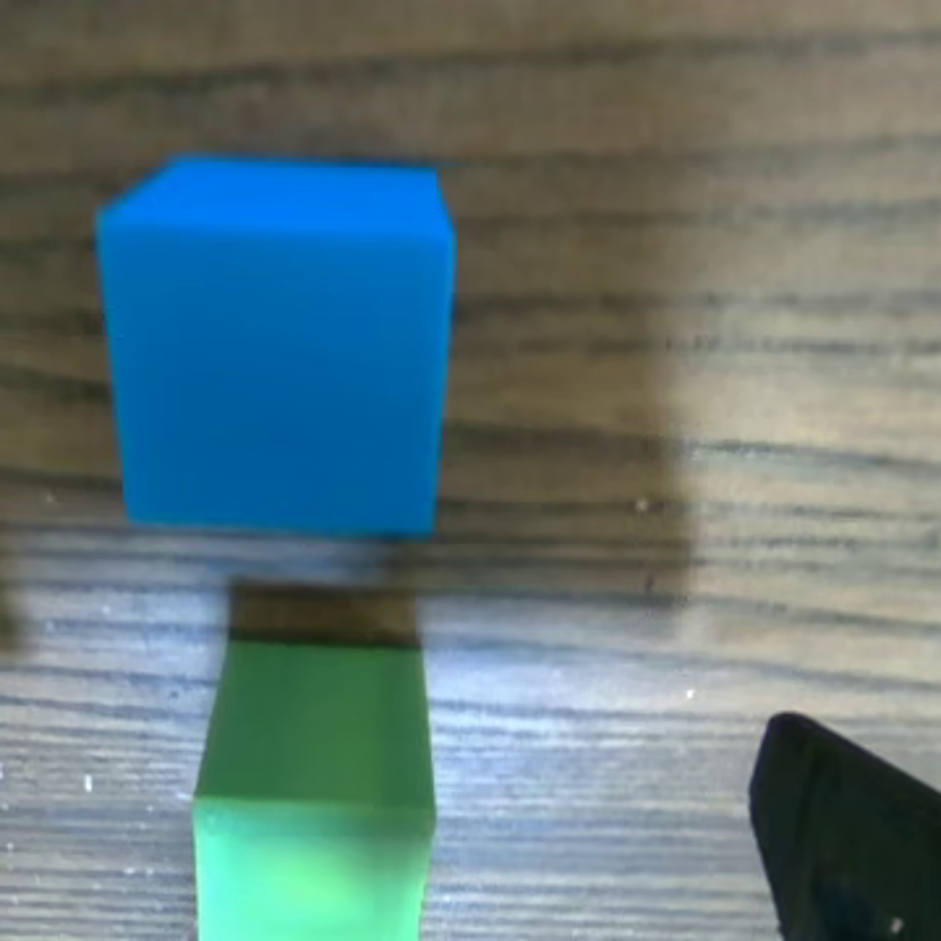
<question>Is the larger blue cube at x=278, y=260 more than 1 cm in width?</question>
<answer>yes</answer>
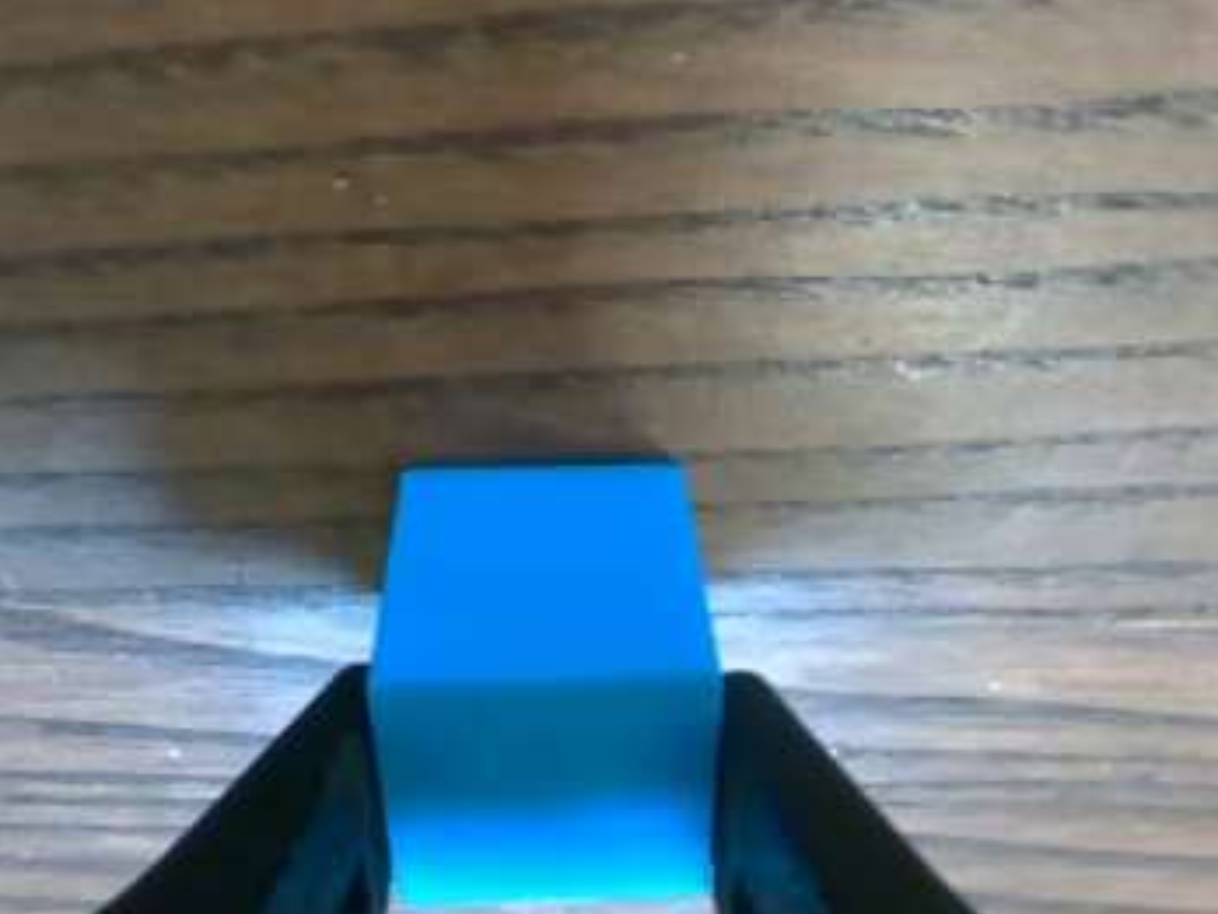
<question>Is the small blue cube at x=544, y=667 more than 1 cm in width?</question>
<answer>yes</answer>
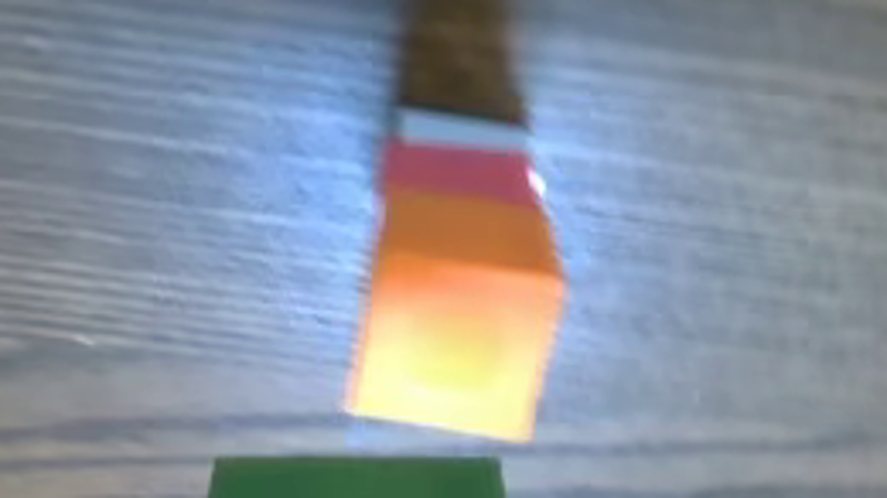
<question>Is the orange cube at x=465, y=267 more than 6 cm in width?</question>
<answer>no</answer>
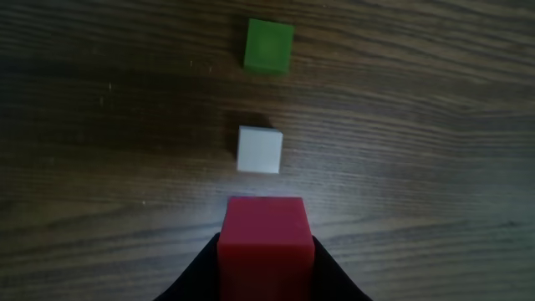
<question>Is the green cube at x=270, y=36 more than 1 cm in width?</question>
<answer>yes</answer>
